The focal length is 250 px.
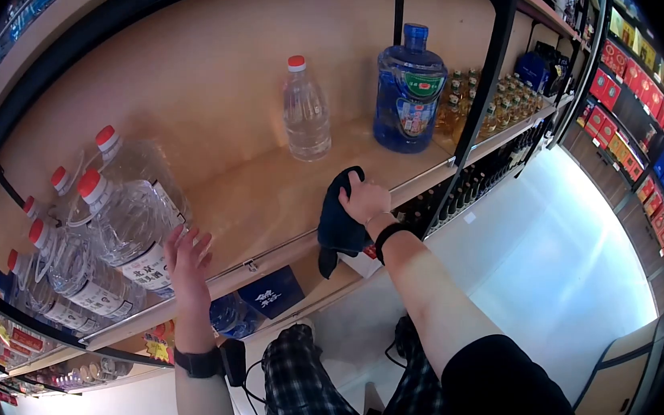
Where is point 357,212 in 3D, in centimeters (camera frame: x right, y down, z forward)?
(4.9, 0.9, 47.5)

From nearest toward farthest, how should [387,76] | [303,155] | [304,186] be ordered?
[387,76]
[304,186]
[303,155]

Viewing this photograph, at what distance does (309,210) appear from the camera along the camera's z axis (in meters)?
0.56

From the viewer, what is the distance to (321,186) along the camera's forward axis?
1.980 feet

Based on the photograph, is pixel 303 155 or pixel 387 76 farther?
pixel 303 155

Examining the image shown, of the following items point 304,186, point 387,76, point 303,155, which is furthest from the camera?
point 303,155

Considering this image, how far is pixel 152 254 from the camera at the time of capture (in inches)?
12.00

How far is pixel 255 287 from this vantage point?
0.66 metres

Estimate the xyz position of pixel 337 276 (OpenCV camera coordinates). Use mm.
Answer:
(22, 286, 1002)

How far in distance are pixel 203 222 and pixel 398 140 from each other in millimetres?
576

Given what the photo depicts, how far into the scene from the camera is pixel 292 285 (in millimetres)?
792

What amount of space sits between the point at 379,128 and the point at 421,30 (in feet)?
1.00

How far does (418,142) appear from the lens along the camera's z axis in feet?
2.25

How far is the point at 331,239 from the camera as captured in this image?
0.48m

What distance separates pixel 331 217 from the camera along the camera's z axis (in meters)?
0.49

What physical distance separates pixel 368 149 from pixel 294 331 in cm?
59.2

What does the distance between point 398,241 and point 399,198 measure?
0.27 metres

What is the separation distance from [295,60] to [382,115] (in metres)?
0.28

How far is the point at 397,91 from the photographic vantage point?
1.718 feet

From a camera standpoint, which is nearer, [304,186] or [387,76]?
[387,76]

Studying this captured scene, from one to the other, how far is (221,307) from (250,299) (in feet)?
0.33

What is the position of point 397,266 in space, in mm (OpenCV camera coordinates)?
(93, 83, 333)
